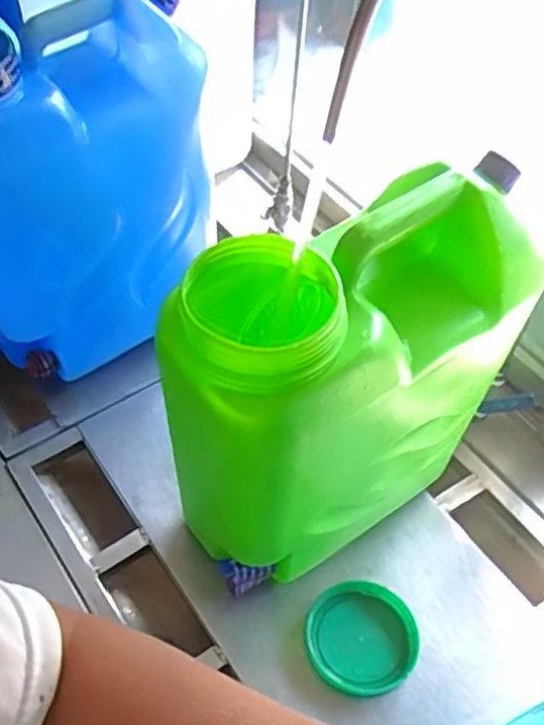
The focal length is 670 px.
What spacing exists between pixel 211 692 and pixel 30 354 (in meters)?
0.712

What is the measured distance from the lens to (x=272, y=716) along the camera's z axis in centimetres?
30.2

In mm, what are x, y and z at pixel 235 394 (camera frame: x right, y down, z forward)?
(-26, 24, 468)

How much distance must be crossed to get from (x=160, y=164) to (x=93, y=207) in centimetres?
9.0

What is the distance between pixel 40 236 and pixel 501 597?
0.669m

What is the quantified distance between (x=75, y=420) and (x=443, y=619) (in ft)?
1.762

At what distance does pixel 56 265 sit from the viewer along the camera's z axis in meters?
0.780

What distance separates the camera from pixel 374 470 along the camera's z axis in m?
0.613

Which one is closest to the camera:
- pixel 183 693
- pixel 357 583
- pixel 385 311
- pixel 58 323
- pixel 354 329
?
pixel 183 693

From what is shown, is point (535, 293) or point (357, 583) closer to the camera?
point (535, 293)

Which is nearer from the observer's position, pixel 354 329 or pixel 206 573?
pixel 354 329

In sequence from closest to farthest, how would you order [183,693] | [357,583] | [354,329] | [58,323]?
[183,693] < [354,329] < [357,583] < [58,323]

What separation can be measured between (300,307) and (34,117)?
32.5 cm

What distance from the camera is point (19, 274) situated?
775 mm

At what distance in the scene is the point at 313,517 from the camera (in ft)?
2.032

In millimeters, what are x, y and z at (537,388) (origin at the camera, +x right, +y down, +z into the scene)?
(324, 37, 857)

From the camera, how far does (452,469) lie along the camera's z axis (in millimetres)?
856

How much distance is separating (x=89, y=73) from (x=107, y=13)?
5.8cm

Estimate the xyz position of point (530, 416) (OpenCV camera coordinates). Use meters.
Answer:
(0.322, 0.073, 0.869)

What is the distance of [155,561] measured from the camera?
79.9 cm

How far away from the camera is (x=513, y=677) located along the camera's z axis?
70.2cm

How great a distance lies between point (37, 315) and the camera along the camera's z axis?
83.3cm

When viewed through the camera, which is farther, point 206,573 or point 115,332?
point 115,332
